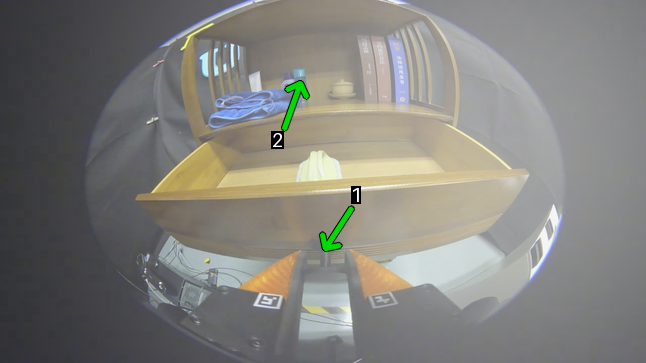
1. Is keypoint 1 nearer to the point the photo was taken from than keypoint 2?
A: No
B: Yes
B
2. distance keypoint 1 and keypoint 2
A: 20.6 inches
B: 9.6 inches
A
